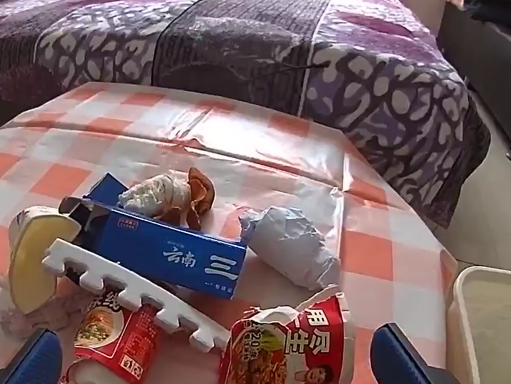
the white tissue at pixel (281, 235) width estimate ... 5 centimetres.
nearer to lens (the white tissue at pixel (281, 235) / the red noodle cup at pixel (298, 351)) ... The red noodle cup.
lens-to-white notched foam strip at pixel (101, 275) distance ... 24 centimetres.
